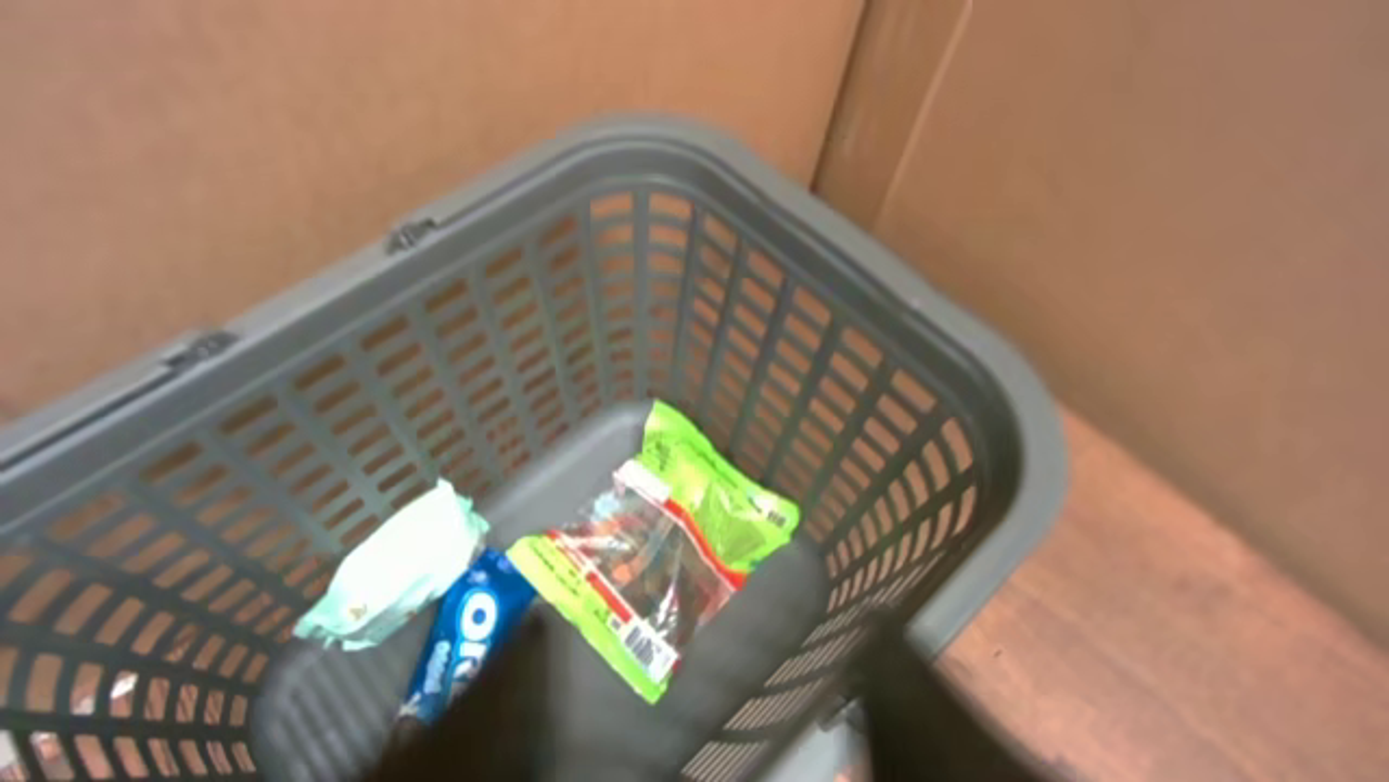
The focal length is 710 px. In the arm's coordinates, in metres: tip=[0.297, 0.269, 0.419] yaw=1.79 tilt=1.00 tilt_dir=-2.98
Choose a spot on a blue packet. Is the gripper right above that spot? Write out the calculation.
Blue packet: at (489, 596)
Spot straight below the gripper: (640, 775)
Error right in the picture ~ -0.104 m
Error up in the picture ~ 0.103 m
Picture right, in the arm's axes = (cos(yaw), sin(yaw)) = (cos(1.79), sin(1.79)) = (-0.217, 0.976)
Picture up, in the arm's axes = (-sin(yaw), cos(yaw)) = (-0.976, -0.217)
Move = error right * picture right + error up * picture up = -0.104 * (-0.217, 0.976) + 0.103 * (-0.976, -0.217) = (-0.078, -0.124) m
Target = tip + move = (0.297, 0.269) + (-0.078, -0.124) = (0.219, 0.145) m
Distance to move = sqrt((-0.078)**2 + (-0.124)**2) = 0.146 m
Lined up (within 0.02 m)? 0.146 >= 0.02, so no
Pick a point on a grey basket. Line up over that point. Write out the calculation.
Grey basket: at (634, 272)
Spot straight below the gripper: (640, 775)
Error right in the picture ~ -0.019 m
Error up in the picture ~ 0.271 m
Picture right, in the arm's axes = (cos(yaw), sin(yaw)) = (cos(1.79), sin(1.79)) = (-0.217, 0.976)
Picture up, in the arm's axes = (-sin(yaw), cos(yaw)) = (-0.976, -0.217)
Move = error right * picture right + error up * picture up = -0.019 * (-0.217, 0.976) + 0.271 * (-0.976, -0.217) = (-0.260, -0.077) m
Target = tip + move = (0.297, 0.269) + (-0.260, -0.077) = (0.037, 0.192) m
Distance to move = sqrt((-0.260)**2 + (-0.077)**2) = 0.271 m
Lined up already (within 0.02 m)? 0.271 >= 0.02, so no
